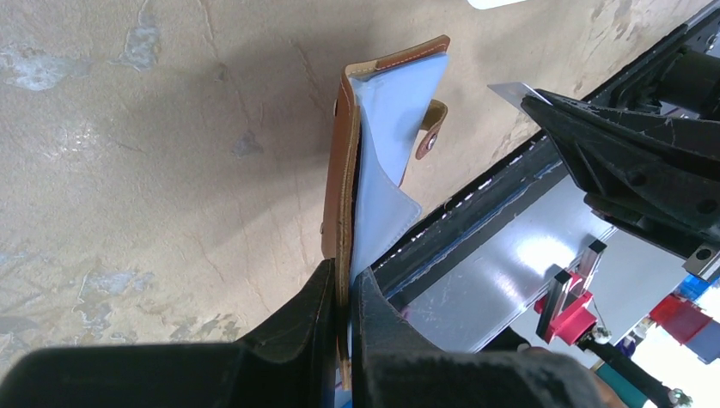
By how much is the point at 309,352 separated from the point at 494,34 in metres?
0.28

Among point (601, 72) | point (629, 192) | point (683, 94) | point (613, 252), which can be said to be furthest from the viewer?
point (613, 252)

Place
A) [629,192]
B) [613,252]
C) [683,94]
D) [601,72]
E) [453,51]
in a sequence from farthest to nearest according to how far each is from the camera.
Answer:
[613,252], [683,94], [601,72], [453,51], [629,192]

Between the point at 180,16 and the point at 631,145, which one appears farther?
the point at 631,145

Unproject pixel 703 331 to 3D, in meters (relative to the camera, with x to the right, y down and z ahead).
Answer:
(2.046, 0.758, 2.132)

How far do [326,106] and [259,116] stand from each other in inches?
1.63

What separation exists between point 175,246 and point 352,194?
0.511ft

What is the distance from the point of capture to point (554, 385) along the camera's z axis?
0.03m

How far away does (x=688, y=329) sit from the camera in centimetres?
217.9

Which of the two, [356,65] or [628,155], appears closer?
[356,65]

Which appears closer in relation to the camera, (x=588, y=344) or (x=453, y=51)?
(x=453, y=51)

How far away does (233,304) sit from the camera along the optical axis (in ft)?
0.93

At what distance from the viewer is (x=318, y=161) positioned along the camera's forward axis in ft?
0.81

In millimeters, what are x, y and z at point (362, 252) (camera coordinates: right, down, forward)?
(1, 15, 118)

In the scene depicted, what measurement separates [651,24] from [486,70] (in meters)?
0.26

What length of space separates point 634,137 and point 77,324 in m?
0.33

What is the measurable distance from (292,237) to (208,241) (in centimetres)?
6.2

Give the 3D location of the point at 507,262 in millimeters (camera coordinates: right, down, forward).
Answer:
(230, 91, 570)

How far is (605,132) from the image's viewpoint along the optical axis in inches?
8.05

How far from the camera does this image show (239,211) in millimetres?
234

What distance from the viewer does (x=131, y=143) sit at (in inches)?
6.90

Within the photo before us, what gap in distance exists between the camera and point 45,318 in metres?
0.20

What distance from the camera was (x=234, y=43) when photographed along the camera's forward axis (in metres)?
0.17
